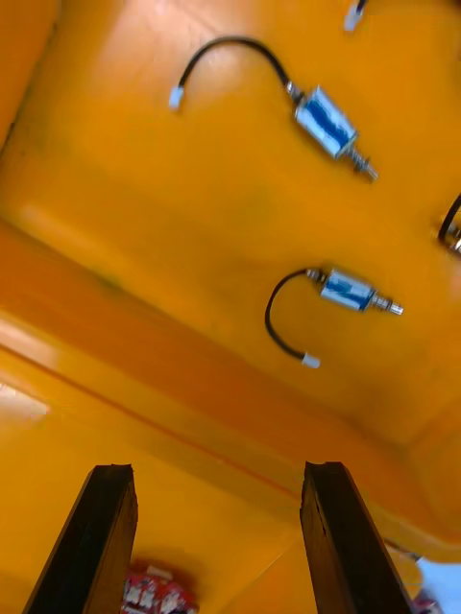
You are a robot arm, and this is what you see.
- straight-line distance pixel (x=262, y=300) to pixel (x=84, y=177) (centimeters): 11.7
- pixel (x=206, y=599) observed depth (centimeters): 31.5
- foreground pick, pixel (x=262, y=300) vs pixel (x=132, y=404): pixel (x=132, y=404)
- pixel (x=14, y=424) compared to pixel (x=140, y=215), nearer: pixel (x=140, y=215)
- 3D dist pixel (x=132, y=404) to pixel (x=206, y=599) (centimeters): 25.7
- pixel (x=200, y=449) distance to camera (centimeters): 17.6
- pixel (x=84, y=177) distance to camera (centimeters): 19.3
